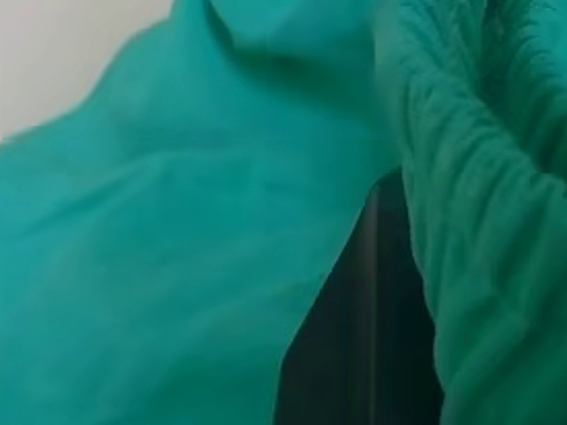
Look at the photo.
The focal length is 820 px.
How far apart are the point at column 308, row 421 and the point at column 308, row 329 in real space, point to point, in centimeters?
0.9 cm
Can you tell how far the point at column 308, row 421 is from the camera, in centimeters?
6.1 cm
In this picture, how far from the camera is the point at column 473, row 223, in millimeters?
57 mm
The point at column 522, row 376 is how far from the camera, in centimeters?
5.6 cm
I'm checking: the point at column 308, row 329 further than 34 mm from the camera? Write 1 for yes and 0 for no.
1
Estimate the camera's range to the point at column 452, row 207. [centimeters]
6.0 cm
